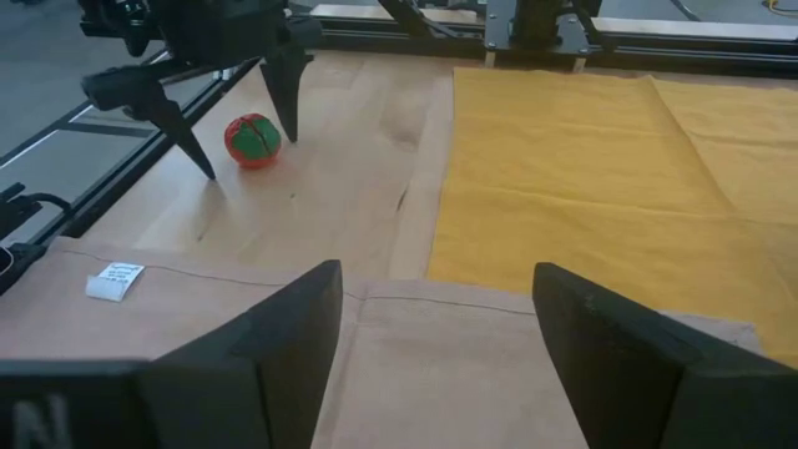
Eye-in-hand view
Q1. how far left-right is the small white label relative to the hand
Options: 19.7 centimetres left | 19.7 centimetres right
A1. 19.7 centimetres left

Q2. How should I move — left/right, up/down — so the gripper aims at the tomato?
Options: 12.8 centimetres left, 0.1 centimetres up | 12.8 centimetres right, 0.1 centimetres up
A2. 12.8 centimetres left, 0.1 centimetres up

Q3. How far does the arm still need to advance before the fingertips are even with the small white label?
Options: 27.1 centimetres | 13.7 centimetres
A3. 13.7 centimetres

